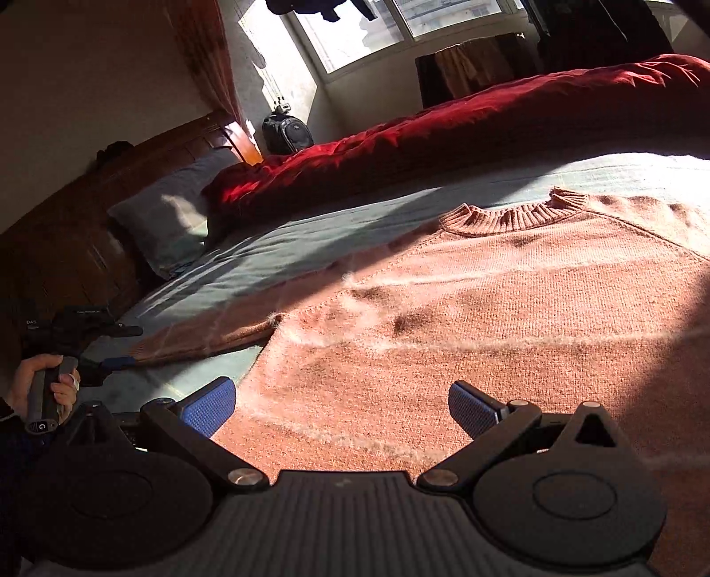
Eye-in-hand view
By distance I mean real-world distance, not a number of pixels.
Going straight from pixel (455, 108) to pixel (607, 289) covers 0.685 meters.
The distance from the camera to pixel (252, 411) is 0.268 meters.
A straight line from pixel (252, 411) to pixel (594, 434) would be 0.257 meters long.
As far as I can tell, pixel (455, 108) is 0.678 meters from the camera.
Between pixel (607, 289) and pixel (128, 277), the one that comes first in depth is pixel (607, 289).
